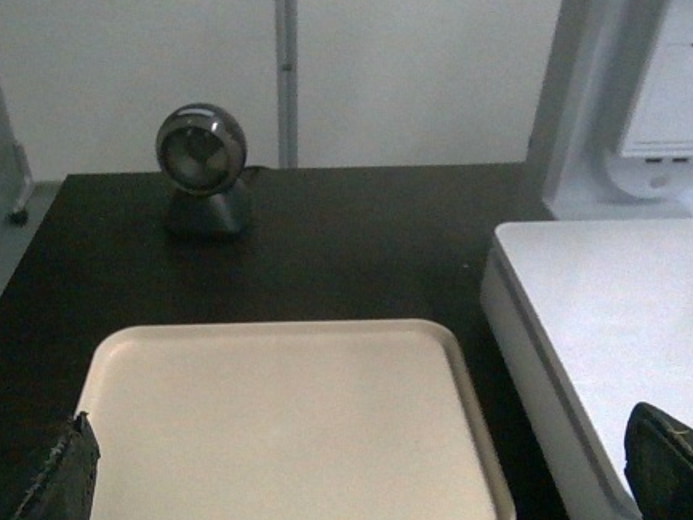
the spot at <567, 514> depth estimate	41.5 cm
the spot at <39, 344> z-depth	53.3 cm
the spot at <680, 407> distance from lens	38.4 cm
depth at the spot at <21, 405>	47.5 cm
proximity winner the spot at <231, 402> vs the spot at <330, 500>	the spot at <330, 500>
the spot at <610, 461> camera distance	34.9 cm
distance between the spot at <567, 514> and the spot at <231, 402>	24.8 cm
